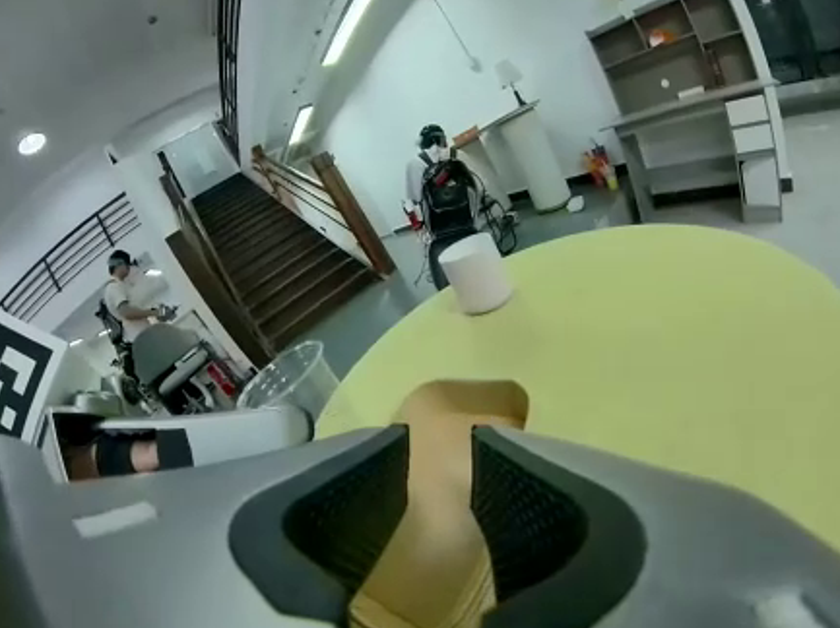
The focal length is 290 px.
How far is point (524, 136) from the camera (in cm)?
178.1
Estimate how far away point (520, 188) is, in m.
2.573
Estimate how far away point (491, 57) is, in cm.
196.2
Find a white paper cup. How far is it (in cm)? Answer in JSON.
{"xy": [474, 274], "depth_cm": 37.7}
